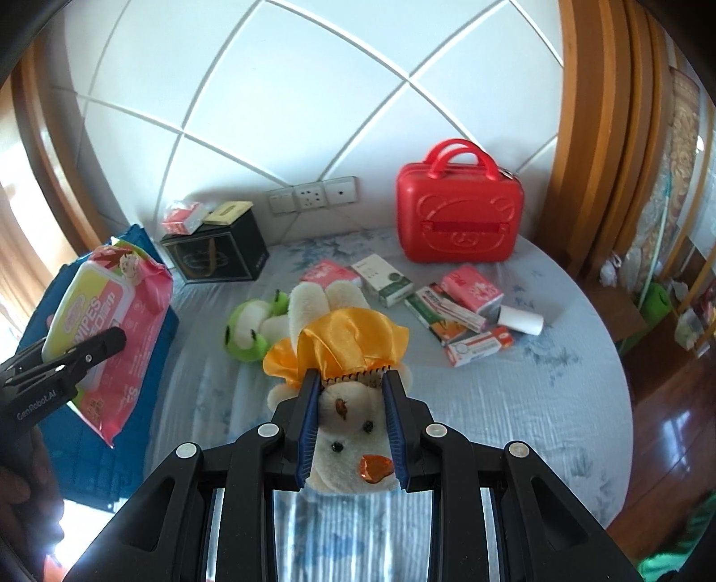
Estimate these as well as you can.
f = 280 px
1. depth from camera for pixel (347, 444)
4.0 inches
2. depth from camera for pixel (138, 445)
15.1 inches
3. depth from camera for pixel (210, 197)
27.5 inches
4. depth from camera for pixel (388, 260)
27.7 inches
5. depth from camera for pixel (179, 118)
19.7 inches
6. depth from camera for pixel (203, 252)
25.9 inches
